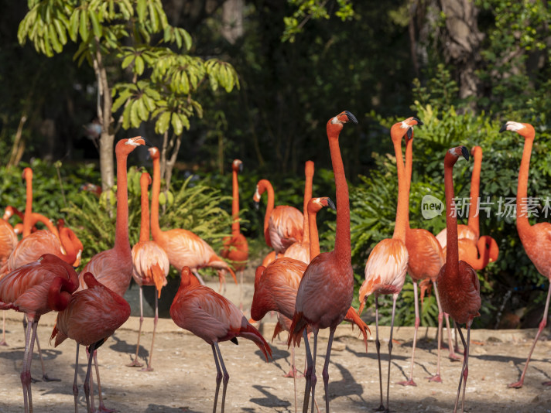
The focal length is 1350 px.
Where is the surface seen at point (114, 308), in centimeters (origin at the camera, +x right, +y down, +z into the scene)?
(-91, 58, 765)

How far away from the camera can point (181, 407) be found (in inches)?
353

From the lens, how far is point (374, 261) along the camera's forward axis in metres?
9.61

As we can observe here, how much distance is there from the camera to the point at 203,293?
26.9 ft

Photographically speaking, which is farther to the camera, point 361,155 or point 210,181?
point 361,155

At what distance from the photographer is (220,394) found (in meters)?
9.45

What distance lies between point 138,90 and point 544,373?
5817 mm

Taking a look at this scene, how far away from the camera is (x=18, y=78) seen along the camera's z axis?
24.7m

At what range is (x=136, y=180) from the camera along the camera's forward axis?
14.2m

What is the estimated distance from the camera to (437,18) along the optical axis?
712 inches

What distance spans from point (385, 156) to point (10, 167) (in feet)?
19.3

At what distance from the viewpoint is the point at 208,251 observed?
1238cm

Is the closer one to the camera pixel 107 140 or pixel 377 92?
pixel 107 140

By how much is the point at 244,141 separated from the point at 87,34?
13425mm

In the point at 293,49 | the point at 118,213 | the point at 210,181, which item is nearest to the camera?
the point at 118,213

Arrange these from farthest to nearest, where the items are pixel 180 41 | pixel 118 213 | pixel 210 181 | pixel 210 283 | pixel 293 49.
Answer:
1. pixel 293 49
2. pixel 210 181
3. pixel 210 283
4. pixel 180 41
5. pixel 118 213

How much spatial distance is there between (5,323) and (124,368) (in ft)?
10.4

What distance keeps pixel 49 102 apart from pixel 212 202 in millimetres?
11845

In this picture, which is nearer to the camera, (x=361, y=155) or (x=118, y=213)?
(x=118, y=213)

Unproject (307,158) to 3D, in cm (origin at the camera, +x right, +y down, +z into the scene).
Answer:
(63, -93, 2629)

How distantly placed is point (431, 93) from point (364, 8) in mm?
14603

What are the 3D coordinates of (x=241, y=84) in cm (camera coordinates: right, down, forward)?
(-63, -225, 2489)

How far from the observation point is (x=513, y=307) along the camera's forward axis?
14.7m
